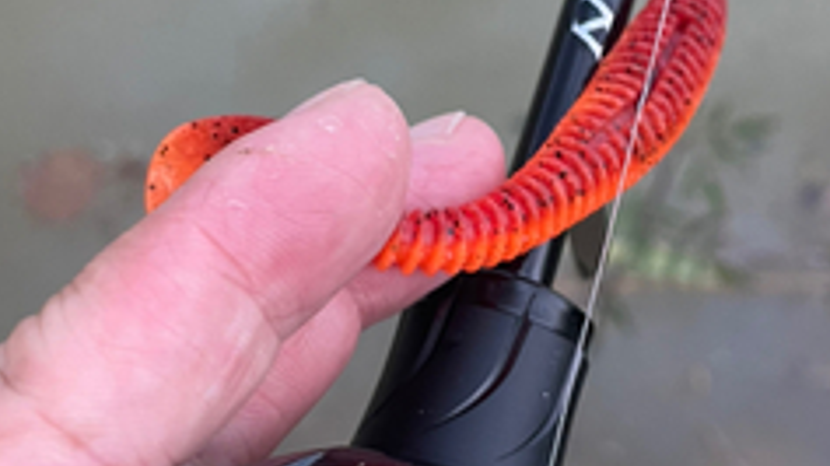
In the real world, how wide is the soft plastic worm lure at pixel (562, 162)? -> I'd put it at 1.1 cm.
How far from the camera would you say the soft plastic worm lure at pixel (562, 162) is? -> About 20.3 cm.
